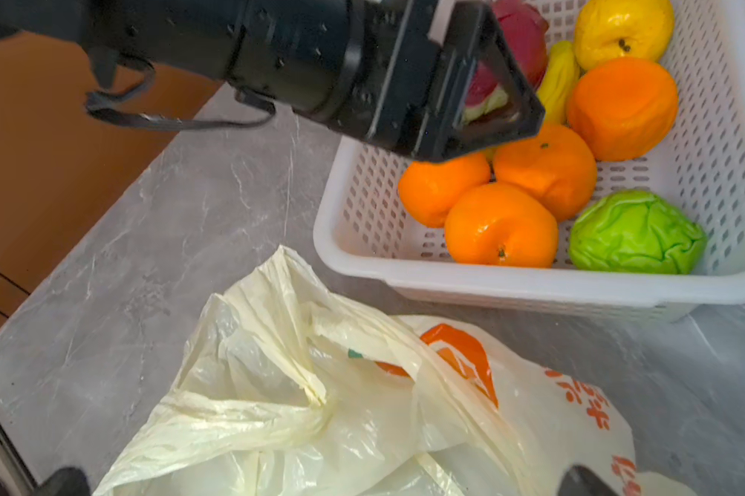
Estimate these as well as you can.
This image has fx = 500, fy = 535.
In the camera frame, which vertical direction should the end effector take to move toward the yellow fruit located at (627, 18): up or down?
Up.
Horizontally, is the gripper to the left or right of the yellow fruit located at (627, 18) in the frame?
Left.
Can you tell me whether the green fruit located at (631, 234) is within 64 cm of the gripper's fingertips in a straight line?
Yep.
